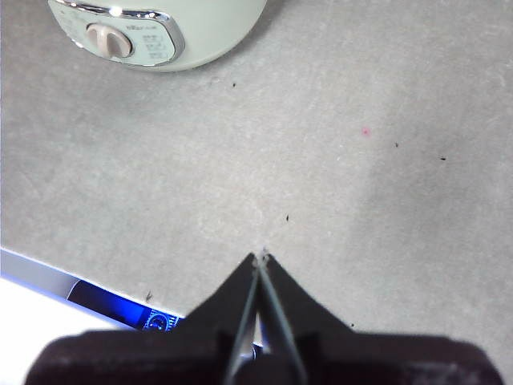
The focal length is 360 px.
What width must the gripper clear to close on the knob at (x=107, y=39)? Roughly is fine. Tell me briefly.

Edge to edge, the knob at (x=107, y=39) spans 4 centimetres.

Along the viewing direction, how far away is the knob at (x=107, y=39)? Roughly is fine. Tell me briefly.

The z-distance from the camera to the knob at (x=107, y=39) is 32 centimetres.

